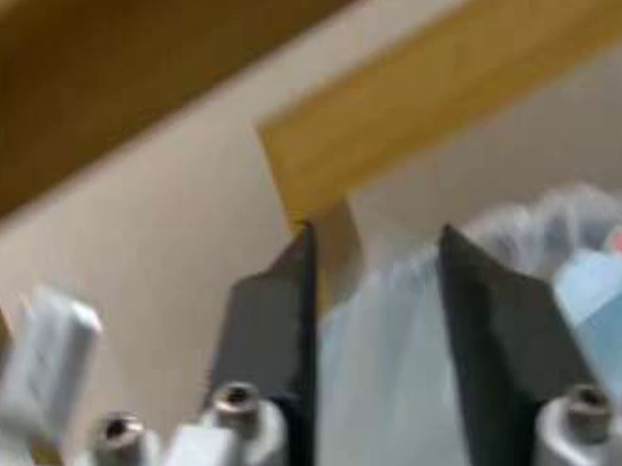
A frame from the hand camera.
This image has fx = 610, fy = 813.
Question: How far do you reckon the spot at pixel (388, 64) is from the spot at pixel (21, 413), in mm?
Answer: Roughly 499 mm in a straight line.

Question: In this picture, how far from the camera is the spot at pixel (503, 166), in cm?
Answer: About 122.0 cm.

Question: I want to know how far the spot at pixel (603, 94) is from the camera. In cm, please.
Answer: 119.0 cm.

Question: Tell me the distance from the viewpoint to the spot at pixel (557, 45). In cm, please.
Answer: It's about 63.1 cm away.

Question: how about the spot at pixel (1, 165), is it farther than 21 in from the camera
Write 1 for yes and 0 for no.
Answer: 1

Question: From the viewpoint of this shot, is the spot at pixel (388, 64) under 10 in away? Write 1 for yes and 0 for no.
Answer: 0

